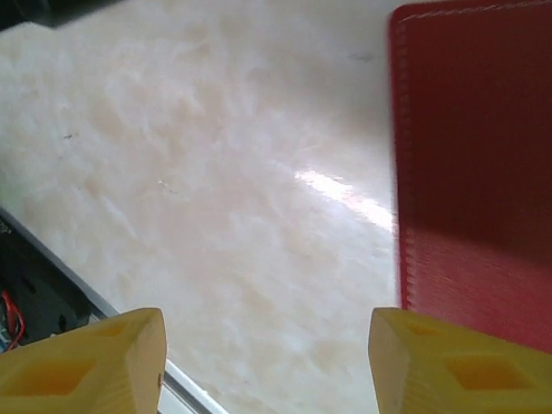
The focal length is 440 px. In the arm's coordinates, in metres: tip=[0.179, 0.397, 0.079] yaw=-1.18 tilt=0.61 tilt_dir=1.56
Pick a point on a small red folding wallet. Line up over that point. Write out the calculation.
Small red folding wallet: pixel (510, 170)
Going straight down, the gripper lands at: (376, 226)
Error right in the picture ≈ 0.039 m
Error up in the picture ≈ 0.028 m
Picture right, in the arm's axes = (cos(yaw), sin(yaw)) = (cos(-1.18), sin(-1.18)) = (0.381, -0.925)
Picture up, in the arm's axes = (-sin(yaw), cos(yaw)) = (0.925, 0.381)
Move = error right × picture right + error up × picture up = 0.039 × (0.381, -0.925) + 0.028 × (0.925, 0.381) = (0.041, -0.025) m
New position = tip + move = (0.179, 0.397) + (0.041, -0.025) = (0.220, 0.372) m
Distance to move = √(0.041² + (-0.025)²) = 0.048 m
Lined up to begin with (within 0.02 m)? 0.048 ≥ 0.02, so no
